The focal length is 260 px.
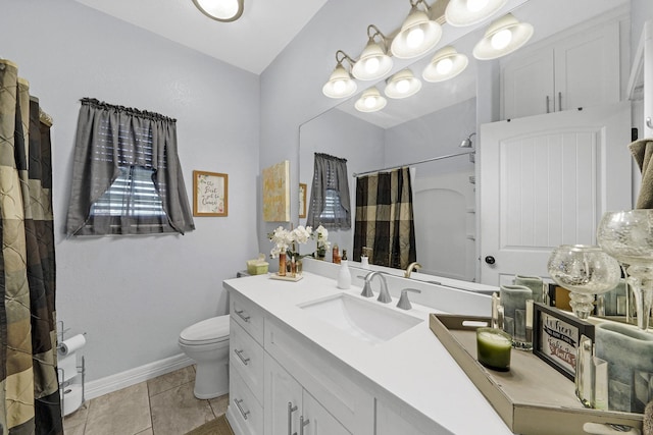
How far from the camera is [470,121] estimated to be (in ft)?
3.60

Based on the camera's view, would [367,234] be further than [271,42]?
No

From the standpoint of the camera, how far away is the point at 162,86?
6.98 feet

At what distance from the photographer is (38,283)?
83 centimetres

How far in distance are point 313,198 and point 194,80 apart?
1.54m

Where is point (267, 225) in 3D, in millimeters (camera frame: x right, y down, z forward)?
(-575, 80, 2520)

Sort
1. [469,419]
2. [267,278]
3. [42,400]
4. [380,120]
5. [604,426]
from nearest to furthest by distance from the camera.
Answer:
[604,426] < [469,419] < [42,400] < [380,120] < [267,278]

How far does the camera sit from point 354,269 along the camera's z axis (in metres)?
1.60

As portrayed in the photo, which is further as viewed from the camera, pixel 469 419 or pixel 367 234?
pixel 367 234

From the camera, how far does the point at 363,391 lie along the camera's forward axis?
677 millimetres

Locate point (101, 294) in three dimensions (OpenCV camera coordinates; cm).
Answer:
(-164, 57, 188)

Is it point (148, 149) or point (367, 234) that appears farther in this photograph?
point (148, 149)

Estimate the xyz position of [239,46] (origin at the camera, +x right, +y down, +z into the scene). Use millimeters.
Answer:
(-761, -1496, 2244)

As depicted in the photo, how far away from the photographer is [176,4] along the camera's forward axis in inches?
71.5

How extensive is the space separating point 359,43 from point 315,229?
1.27 m

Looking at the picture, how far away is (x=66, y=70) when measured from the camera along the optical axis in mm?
1755

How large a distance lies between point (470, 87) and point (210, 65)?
2257 mm

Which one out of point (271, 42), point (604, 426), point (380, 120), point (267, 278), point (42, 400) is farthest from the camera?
point (271, 42)

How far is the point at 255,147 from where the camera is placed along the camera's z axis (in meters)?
2.63

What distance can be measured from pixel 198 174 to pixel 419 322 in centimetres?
212

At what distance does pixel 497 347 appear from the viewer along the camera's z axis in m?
0.60

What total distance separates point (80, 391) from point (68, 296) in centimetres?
62

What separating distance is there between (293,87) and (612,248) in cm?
221
